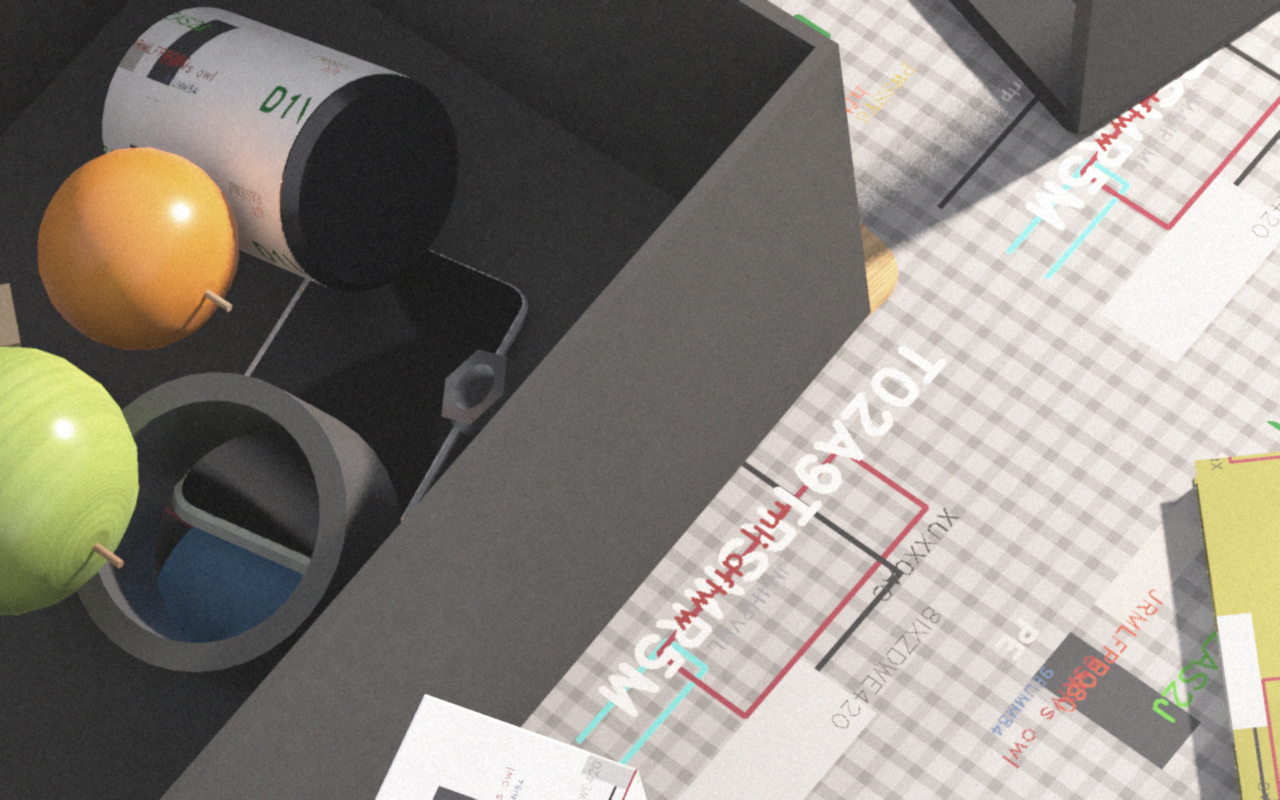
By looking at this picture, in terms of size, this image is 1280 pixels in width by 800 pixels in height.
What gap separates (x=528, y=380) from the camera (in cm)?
124.5

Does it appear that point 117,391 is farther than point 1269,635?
Yes

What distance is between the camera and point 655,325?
1290 mm

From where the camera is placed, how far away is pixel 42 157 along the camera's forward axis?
149.9 centimetres

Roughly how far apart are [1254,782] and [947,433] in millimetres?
164

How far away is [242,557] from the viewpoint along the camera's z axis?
136.1 centimetres

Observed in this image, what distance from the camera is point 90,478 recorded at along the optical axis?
1252 millimetres

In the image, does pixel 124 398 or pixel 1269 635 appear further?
pixel 124 398

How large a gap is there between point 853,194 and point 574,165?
0.143 metres

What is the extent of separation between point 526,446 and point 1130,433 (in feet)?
0.807

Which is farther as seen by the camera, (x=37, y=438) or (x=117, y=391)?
(x=117, y=391)

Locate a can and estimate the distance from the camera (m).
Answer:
(293, 143), 1.364 m

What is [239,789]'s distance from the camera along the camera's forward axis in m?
1.224

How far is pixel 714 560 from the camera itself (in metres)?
1.401

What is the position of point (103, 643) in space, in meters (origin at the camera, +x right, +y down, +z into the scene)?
(-0.179, 0.081, 1.407)

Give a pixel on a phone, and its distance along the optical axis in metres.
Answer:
(362,385), 1.401 metres

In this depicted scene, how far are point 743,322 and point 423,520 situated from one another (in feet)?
0.541

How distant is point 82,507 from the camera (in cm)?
125.2

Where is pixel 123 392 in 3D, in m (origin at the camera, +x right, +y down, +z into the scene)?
(-0.177, -0.003, 1.451)
